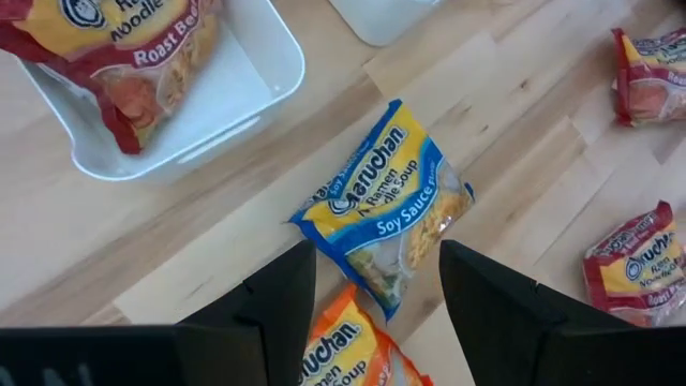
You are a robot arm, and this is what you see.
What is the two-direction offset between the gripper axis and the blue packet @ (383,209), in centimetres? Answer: The gripper should go 1.7 cm to the right and 4.4 cm down.
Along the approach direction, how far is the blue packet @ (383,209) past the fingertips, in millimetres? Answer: The blue packet @ (383,209): 149 mm.
